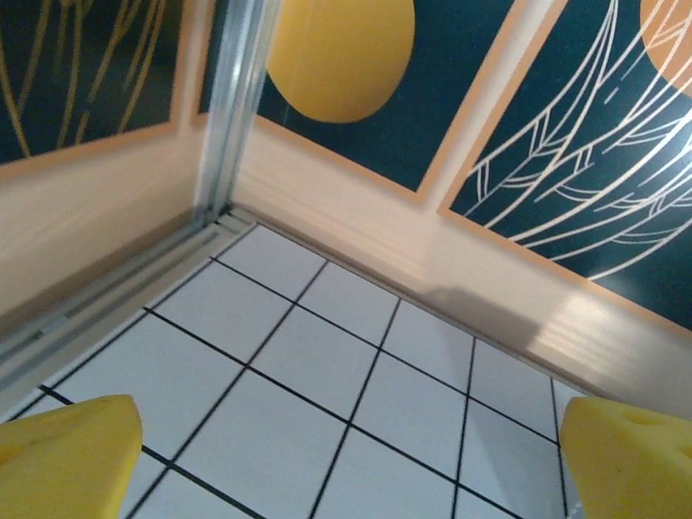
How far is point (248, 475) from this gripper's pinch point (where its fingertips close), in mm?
241

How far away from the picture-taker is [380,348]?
439 millimetres

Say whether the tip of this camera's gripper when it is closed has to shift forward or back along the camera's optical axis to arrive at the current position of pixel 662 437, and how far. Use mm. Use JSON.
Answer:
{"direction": "back", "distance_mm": 22}

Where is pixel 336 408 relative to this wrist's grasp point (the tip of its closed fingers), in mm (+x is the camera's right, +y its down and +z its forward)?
(-8, 91, 271)

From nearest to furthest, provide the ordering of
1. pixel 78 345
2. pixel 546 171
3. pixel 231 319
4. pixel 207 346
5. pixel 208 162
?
pixel 78 345, pixel 207 346, pixel 231 319, pixel 546 171, pixel 208 162

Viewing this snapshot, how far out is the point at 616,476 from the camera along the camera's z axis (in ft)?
0.254

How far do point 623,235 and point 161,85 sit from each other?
48.6 cm

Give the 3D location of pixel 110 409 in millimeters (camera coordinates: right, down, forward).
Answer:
(-46, 29, 84)

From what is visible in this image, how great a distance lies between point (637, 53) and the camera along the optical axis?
0.377 m

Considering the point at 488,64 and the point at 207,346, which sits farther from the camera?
the point at 488,64

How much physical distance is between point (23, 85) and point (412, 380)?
38.8 centimetres

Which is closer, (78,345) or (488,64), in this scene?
(78,345)

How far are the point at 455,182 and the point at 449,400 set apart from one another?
0.234m

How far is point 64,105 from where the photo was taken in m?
0.310

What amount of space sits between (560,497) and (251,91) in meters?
0.515

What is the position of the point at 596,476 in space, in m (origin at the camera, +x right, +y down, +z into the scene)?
(0.049, 0.042, 0.083)

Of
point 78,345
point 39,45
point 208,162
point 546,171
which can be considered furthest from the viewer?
point 208,162

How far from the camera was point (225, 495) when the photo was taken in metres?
0.280

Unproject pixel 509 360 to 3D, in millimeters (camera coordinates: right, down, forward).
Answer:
(194, 116, 499)

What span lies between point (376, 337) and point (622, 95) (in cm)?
32.9

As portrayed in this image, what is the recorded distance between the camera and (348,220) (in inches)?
21.23

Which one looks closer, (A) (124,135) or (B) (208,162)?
(A) (124,135)

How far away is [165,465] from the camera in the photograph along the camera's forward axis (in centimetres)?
28.1

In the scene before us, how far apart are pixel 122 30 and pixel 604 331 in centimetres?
56.9

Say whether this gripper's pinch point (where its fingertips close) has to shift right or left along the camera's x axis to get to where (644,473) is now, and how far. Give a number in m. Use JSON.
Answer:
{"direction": "right", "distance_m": 0.049}

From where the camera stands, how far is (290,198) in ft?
1.810

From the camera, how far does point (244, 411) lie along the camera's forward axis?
0.332m
